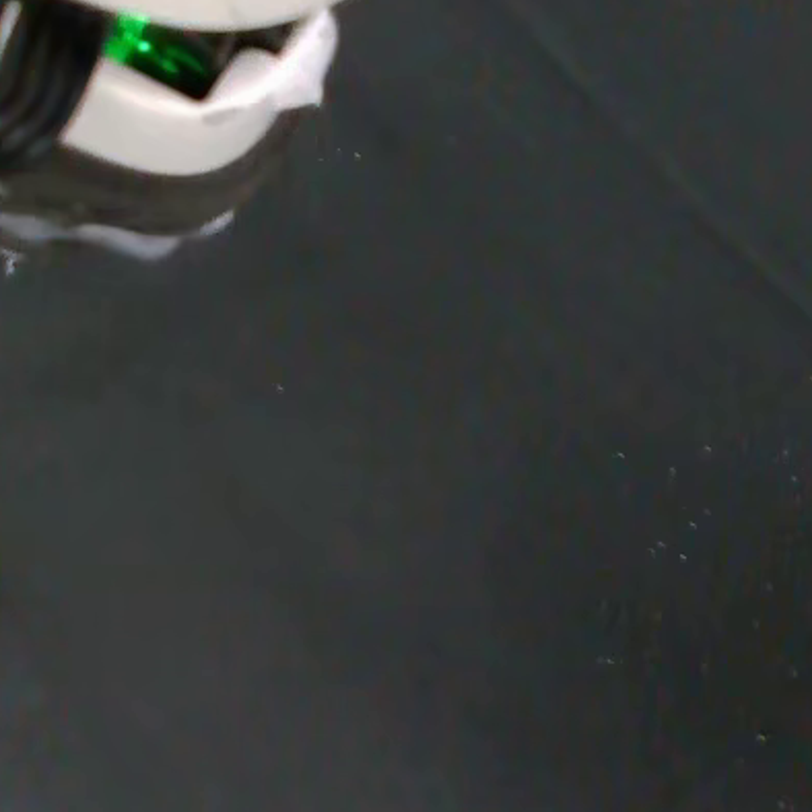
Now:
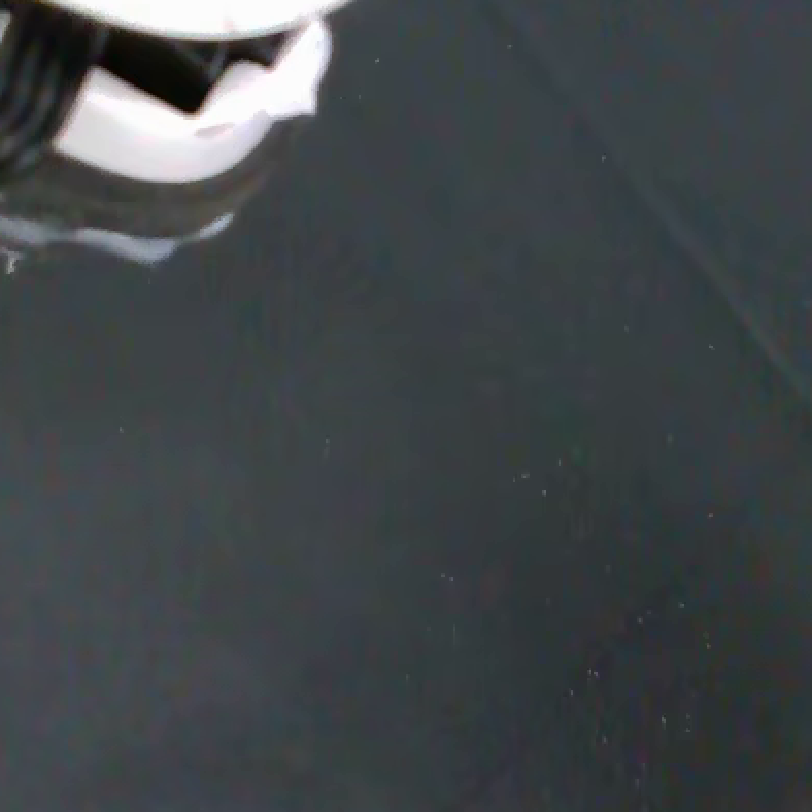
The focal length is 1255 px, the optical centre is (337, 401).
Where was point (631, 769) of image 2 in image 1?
out of view
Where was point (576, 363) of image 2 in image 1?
[688, 417]
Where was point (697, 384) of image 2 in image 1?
[806, 419]
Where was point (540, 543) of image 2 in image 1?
[687, 610]
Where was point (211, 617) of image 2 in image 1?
[393, 739]
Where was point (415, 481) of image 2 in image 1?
[558, 565]
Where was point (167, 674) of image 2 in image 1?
[363, 807]
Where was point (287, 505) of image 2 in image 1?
[444, 611]
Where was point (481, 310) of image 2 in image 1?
[589, 377]
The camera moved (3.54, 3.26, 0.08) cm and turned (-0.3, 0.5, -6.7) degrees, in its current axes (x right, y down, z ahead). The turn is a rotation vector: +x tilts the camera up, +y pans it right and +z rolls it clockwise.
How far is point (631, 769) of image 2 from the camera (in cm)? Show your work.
Match in image 1: out of view, so can't triangulate
Depth by eye ≈ 39.1 cm
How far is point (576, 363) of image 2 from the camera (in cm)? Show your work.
Match in image 1: (688, 417)
Lens distortion: small
Corrected for the turn = (688, 417) rotated by (0.3, -0.5, 6.7) degrees = (672, 451)
Parallax in x = 672 − 576 = 96 px
Pixels from centre = 672 − 337 = 335 px
Depth = (focal length × move right − pixels from centre × move ahead) ÷ parallax = (1255 × 3.54 − 335 × 0.08) ÷ 96 = (4442.7 − 26.8) ÷ 96 = 4415.9 ÷ 96 = 46.0 cm
